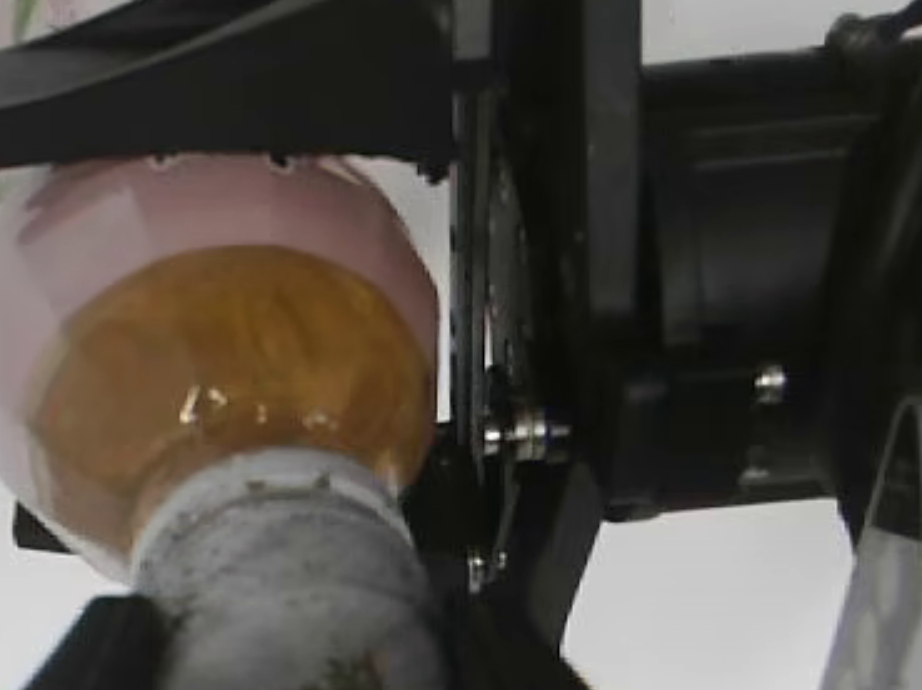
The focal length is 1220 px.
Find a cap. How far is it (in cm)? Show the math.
Position in the image: (291, 658)
Edge pixels: (165, 650), (433, 604)
Apparent size = sqrt((433 - 165)^2 + (650 - 604)^2) = 272 px
Physical size: about 2.5 cm
Distance = focal length * physical size / apparent size = 1220 * 2.5 / 272 = 11.2 cm
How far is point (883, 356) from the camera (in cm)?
14.6
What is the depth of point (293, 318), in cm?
14.4
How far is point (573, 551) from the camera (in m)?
0.197
